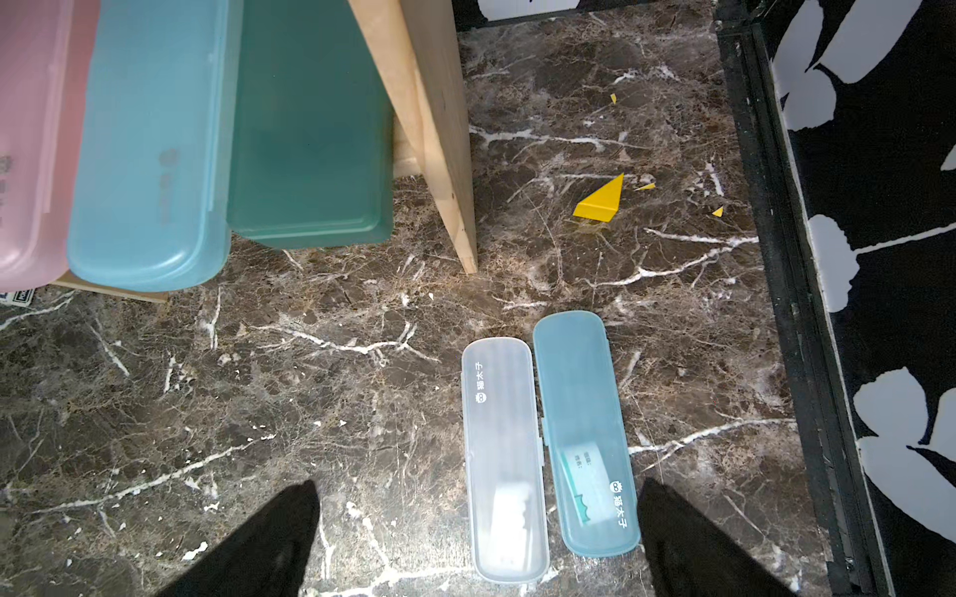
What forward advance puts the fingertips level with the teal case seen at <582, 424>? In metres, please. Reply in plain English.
Roughly 0.187 metres.
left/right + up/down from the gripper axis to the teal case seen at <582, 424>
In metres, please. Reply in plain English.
Shift 0.106 metres to the right and 0.157 metres down.
